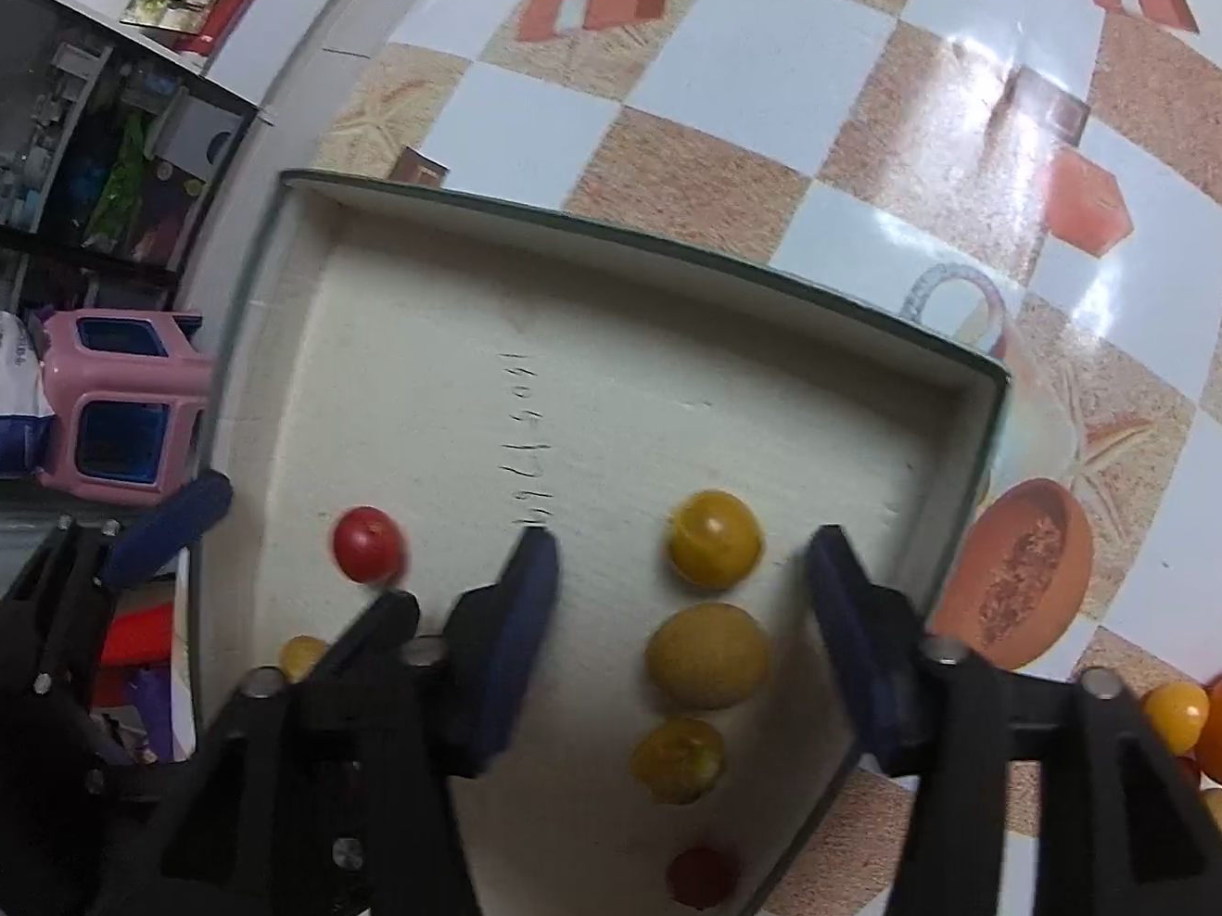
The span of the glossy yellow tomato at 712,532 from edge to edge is 21 millimetres.
